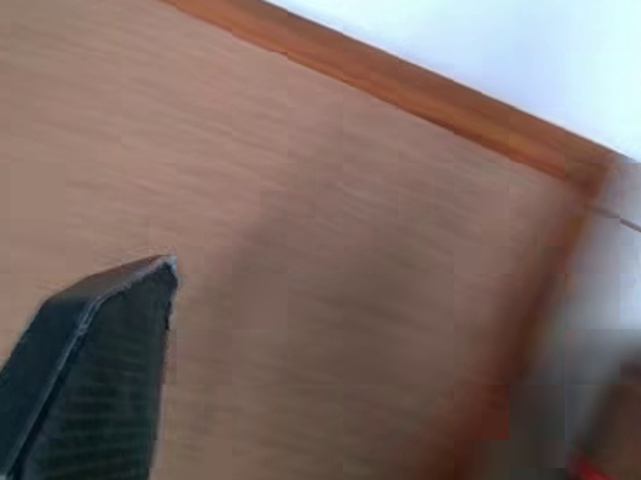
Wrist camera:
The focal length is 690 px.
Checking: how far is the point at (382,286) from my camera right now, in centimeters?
18.3cm
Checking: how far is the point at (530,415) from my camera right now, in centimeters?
16.2cm
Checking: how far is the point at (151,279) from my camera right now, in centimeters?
9.3cm
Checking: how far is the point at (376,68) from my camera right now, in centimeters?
23.3cm
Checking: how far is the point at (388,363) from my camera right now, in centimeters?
17.0cm
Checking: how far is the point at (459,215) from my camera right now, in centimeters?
19.8cm
